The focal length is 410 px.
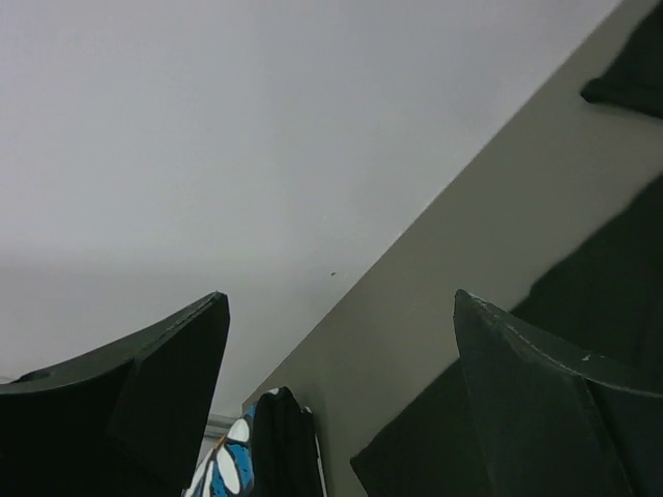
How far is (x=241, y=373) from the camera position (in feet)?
1.965

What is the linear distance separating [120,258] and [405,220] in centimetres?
32.4

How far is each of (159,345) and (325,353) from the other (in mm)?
449

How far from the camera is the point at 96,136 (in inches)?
13.95

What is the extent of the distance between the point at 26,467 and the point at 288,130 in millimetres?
362

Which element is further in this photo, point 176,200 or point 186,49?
point 176,200

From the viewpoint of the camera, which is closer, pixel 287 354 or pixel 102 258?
pixel 102 258

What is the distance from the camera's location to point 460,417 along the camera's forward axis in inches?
13.39

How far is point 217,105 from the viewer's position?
361mm

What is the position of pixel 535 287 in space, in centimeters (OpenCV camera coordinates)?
(16.4, 3.2, 33.3)

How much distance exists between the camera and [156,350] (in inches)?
3.65

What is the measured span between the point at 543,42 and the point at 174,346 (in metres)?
0.439

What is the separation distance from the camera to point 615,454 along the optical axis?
6.1 centimetres

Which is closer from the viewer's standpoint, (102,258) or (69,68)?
(69,68)

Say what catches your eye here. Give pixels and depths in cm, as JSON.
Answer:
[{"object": "folded t-shirt", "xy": [243, 466], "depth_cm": 43.2}, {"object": "back wall", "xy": [207, 124], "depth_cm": 37.0}]

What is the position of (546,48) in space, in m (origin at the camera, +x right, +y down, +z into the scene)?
(0.206, -0.198, 0.394)

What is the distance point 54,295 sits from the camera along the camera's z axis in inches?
17.48

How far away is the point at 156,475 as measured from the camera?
93 millimetres
